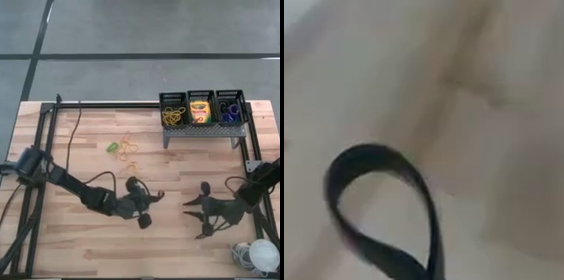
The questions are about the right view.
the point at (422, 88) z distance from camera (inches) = 11.1
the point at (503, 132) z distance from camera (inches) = 10.4
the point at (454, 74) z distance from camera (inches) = 11.7
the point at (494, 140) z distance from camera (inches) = 10.2
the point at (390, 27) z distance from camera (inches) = 12.9
